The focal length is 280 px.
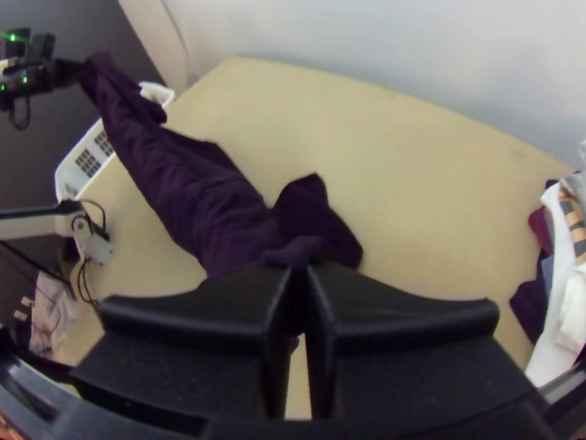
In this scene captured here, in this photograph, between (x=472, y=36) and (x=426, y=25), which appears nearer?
(x=472, y=36)

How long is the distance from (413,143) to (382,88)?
0.18 metres

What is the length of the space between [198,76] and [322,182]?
3.541 feet

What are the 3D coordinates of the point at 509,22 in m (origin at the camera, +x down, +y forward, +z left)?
(-0.320, 0.272, -0.368)

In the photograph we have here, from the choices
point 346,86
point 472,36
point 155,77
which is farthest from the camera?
point 155,77

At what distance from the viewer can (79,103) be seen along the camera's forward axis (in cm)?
104.7

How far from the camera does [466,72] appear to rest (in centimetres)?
41.9

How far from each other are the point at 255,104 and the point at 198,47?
61.7 centimetres

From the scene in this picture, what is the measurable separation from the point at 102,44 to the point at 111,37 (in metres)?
0.07

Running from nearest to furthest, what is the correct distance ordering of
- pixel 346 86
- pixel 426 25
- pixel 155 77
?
pixel 426 25, pixel 346 86, pixel 155 77

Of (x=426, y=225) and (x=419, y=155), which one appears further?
(x=419, y=155)

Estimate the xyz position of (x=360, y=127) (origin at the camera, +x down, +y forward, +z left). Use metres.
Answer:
(-0.179, 0.513, -0.133)

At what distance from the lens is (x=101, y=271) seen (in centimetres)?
51.6

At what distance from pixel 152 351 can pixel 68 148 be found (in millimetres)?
1652

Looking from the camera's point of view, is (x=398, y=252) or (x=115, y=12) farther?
(x=115, y=12)

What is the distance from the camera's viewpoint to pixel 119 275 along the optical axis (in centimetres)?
49.7

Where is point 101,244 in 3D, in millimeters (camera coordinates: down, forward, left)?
(66, 517, 426)

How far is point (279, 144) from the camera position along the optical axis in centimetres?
54.7

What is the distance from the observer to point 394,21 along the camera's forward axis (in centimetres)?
43.3

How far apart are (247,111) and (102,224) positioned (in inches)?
18.00

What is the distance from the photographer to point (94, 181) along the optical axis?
0.70m

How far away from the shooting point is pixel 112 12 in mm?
997

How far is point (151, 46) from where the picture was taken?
3.975 ft
